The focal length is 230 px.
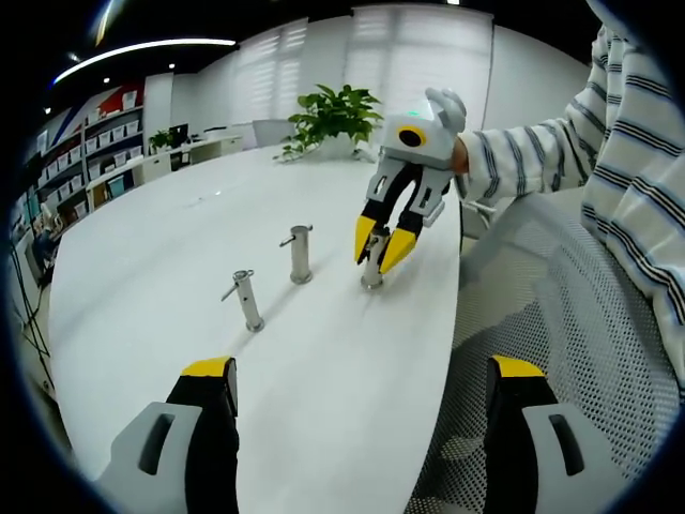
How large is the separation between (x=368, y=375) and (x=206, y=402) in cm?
14.0

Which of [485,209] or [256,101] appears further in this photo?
[256,101]

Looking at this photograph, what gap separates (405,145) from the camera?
7.94 inches

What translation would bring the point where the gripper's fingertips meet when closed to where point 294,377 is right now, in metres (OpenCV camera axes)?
(-0.054, 0.035, 0.047)

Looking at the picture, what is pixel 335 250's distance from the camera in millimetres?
323

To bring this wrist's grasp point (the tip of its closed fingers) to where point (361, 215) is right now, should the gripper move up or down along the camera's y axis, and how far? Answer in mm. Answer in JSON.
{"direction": "up", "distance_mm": 107}

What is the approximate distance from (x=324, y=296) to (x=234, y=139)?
3348mm

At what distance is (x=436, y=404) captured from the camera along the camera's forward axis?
15.3cm

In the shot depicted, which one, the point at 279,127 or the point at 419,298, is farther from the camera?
the point at 279,127

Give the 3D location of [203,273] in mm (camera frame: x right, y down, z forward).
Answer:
(-199, 15, 245)

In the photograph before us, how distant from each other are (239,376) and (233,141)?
11.143 feet

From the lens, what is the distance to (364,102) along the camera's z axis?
81.9cm

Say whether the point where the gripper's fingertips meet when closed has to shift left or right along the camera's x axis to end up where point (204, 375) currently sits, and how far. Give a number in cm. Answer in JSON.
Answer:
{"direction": "left", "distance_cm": 7.0}

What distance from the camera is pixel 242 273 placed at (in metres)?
0.164

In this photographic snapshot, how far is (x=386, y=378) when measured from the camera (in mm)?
172

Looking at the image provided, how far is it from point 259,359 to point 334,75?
3115 mm

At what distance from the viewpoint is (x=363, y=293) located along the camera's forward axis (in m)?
0.255

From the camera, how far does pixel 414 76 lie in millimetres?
1801

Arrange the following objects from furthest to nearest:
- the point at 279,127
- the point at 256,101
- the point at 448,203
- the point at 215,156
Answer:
the point at 256,101 → the point at 215,156 → the point at 279,127 → the point at 448,203

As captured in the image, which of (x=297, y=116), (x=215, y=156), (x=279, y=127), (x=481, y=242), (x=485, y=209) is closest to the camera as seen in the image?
(x=481, y=242)

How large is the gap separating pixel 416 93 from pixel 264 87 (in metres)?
2.357

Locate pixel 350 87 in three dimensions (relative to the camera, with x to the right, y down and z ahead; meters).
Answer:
(-0.031, -0.787, 0.798)

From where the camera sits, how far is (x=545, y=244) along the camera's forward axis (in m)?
0.213

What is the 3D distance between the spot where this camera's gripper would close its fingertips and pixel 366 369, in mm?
70

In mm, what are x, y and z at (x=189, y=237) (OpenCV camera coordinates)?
(-288, -43, 311)

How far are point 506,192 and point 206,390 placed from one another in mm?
361
